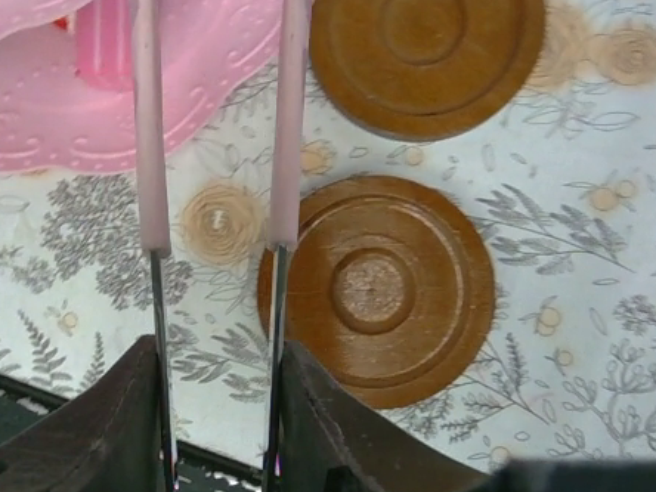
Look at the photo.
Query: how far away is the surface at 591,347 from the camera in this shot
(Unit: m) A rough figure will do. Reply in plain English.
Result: The depth of the surface at 591,347 is 0.32 m.
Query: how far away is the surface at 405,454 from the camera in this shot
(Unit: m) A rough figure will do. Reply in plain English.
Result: The depth of the surface at 405,454 is 0.08 m.
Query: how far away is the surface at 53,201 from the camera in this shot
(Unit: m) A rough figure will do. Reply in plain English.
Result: The depth of the surface at 53,201 is 0.31 m.
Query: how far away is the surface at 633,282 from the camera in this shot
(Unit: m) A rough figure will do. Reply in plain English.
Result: The depth of the surface at 633,282 is 0.32 m.
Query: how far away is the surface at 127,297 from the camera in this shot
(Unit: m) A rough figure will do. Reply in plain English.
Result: The depth of the surface at 127,297 is 0.31 m.
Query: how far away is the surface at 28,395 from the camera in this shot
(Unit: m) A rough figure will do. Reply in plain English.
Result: The depth of the surface at 28,395 is 0.30 m.
